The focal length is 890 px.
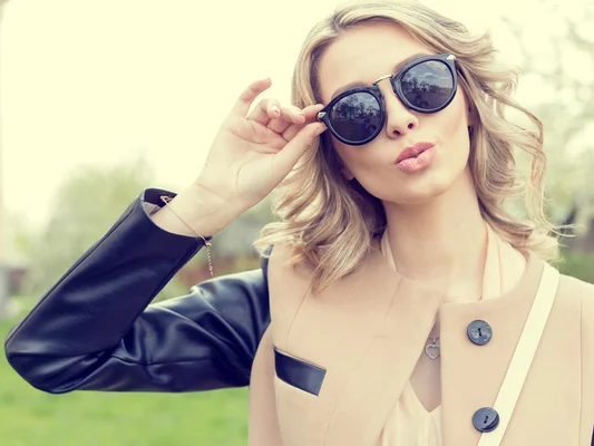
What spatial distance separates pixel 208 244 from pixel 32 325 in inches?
19.4

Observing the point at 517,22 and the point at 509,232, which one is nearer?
the point at 509,232

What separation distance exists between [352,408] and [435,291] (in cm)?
35

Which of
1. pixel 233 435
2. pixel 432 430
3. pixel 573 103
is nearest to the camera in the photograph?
pixel 432 430

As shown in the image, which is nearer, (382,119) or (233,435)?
(382,119)

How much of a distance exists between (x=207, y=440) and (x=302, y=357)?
5374 mm

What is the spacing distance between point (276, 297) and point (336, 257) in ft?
0.60

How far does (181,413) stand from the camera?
8545 mm

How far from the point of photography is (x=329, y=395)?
2059mm

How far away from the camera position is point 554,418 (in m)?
1.93

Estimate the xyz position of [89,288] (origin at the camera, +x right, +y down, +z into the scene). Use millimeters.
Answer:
(-527, 166, 2263)

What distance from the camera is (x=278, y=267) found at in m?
2.36

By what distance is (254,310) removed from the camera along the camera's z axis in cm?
248

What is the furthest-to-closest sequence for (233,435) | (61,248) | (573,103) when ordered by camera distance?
(61,248) → (573,103) → (233,435)

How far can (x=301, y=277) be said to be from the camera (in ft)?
7.54

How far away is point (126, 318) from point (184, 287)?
1217 centimetres

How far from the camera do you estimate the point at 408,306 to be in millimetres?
2165

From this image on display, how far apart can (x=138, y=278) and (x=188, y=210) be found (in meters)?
0.21

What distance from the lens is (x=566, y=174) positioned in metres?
10.1

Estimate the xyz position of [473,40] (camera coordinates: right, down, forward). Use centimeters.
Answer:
(44, -46, 225)

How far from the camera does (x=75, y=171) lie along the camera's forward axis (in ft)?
49.0

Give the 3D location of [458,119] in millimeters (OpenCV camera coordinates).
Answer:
(384, -245, 2125)

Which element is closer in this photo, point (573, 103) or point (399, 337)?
point (399, 337)
